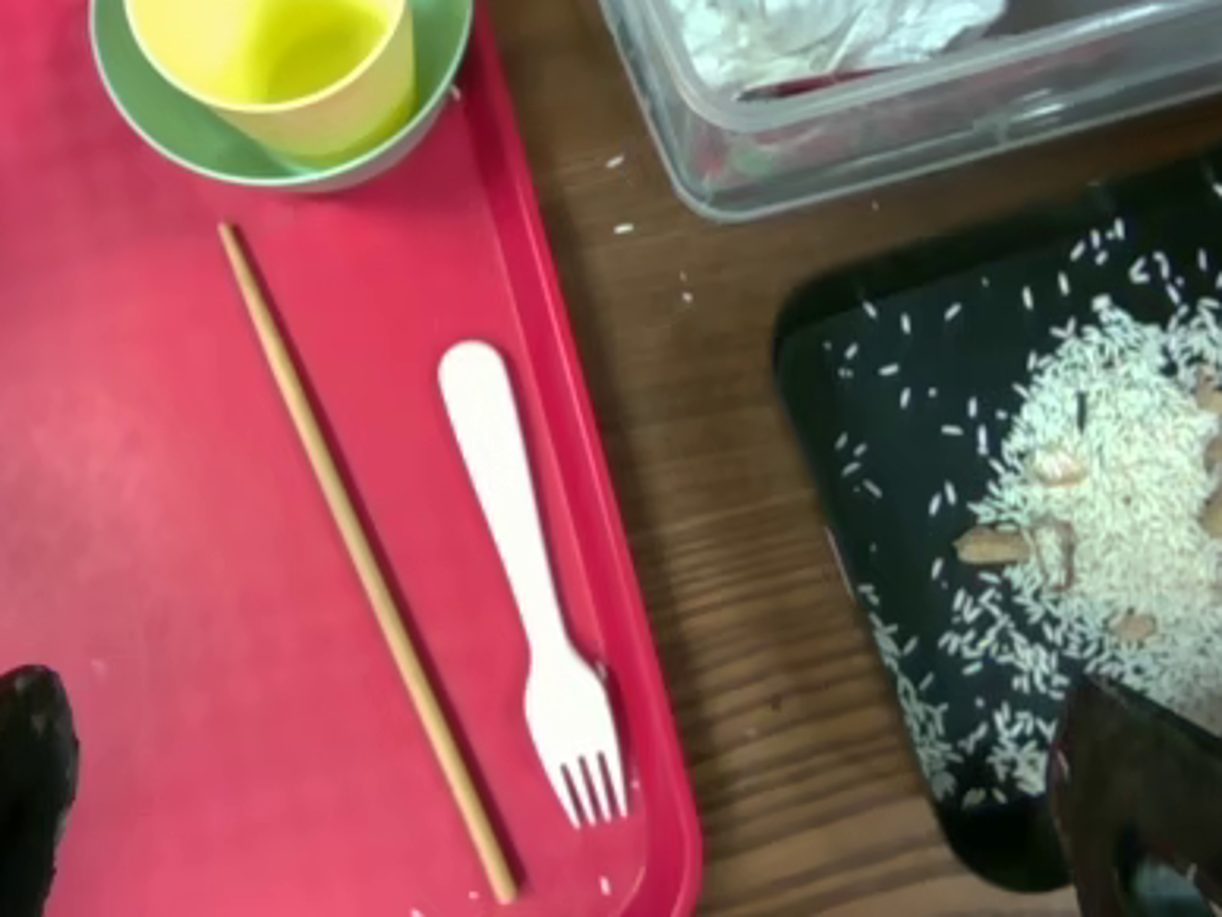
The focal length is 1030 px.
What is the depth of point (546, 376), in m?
0.336
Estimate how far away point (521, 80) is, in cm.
36.0
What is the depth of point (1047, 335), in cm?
33.9
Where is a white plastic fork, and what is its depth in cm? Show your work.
Position in the image: (574, 729)
Endpoints: (457, 344), (600, 821)
Size in pixels = √((600 - 457)² + (821 - 344)²) = 498 px
Physical size ≈ 15.8 cm
Distance = focal length · physical size / size in pixels = 1030 · 15.8 / 498 = 32.7 cm
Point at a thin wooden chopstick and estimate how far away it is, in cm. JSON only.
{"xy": [231, 241], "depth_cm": 34.9}
